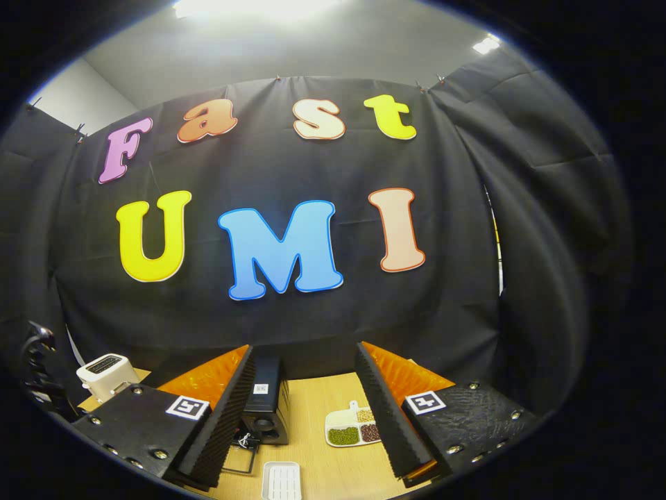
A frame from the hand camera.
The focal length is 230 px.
Which of the surface at (275,222) and the surface at (440,175) is at the front, depth-wise?
[A] the surface at (275,222)
[B] the surface at (440,175)
Answer:
[A]
please estimate depth for the surface at (404,350)
[A] 27.1 in
[B] 44.5 in
[C] 16.5 in
[D] 73.1 in
Answer:
[A]
So how far is the surface at (404,350) from the surface at (275,222)?
[A] 12.8 in
[B] 18.1 in
[C] 25.7 in
Answer:
[C]
How much distance lies between the surface at (390,184) and the surface at (375,259), point to point?
[A] 5.2 in
[B] 11.4 in
[C] 2.4 in
Answer:
[B]
Report the depth value at the surface at (356,390).
[A] 21.1 in
[B] 12.3 in
Answer:
[A]
How far is the surface at (440,175) away from the surface at (297,161)?
[A] 20.9 in
[B] 33.0 in
Answer:
[A]
